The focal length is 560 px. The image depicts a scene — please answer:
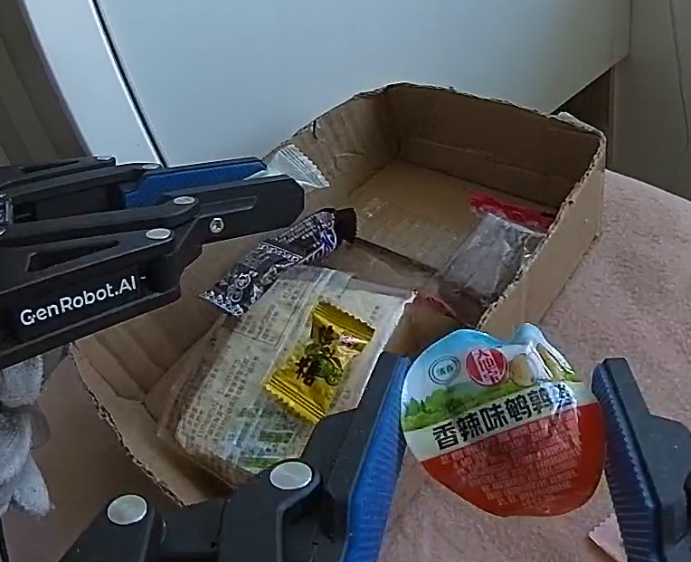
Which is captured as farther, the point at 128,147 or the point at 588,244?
the point at 128,147

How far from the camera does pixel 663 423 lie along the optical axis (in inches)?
3.34

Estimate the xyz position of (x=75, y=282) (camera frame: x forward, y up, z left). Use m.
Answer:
(0.123, -0.002, 0.066)

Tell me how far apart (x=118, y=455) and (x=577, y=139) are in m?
0.30

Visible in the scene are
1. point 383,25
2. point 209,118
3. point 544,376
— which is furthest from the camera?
point 383,25

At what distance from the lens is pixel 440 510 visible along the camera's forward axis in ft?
0.72

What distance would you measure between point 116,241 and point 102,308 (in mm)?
18

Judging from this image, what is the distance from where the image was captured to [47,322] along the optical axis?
0.398 ft

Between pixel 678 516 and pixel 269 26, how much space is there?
37.2 centimetres

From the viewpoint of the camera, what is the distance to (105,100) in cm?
30.4

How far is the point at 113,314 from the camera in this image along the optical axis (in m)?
0.13

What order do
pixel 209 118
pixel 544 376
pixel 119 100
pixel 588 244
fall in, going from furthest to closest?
pixel 209 118 → pixel 119 100 → pixel 588 244 → pixel 544 376

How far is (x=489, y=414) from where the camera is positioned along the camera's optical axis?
0.341 feet

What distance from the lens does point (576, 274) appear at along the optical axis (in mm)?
283

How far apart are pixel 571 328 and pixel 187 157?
0.27 metres

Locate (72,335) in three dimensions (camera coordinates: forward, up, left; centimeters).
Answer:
(12.7, -1.4, 6.9)

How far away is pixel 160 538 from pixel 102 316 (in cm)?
6.8

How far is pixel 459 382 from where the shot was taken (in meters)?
0.11

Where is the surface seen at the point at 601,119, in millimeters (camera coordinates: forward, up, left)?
(758, 246, -382)

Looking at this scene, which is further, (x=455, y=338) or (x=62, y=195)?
(x=62, y=195)

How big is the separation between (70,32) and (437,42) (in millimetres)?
315

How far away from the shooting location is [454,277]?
254 mm
